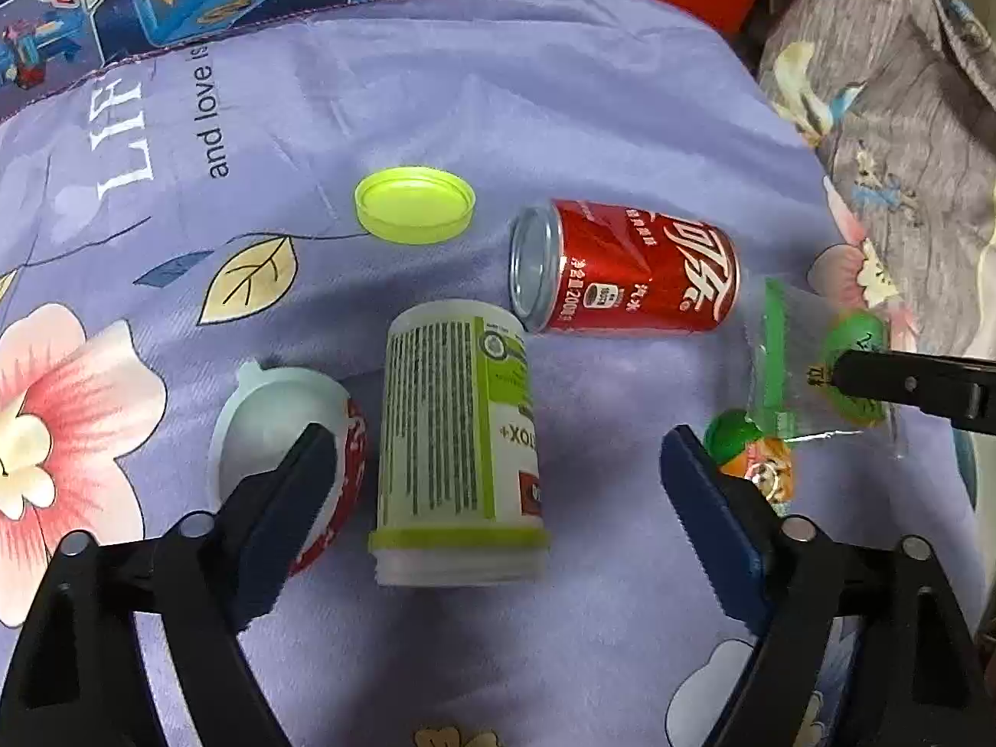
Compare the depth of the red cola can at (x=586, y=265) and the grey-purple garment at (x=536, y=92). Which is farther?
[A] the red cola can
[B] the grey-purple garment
B
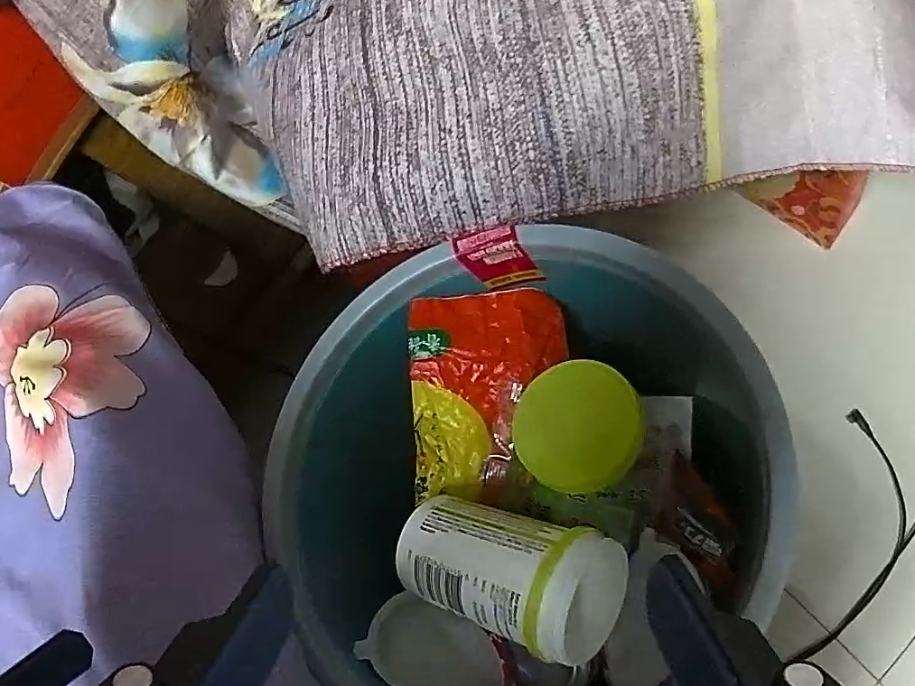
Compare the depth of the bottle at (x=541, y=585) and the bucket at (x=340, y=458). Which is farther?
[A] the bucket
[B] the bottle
A
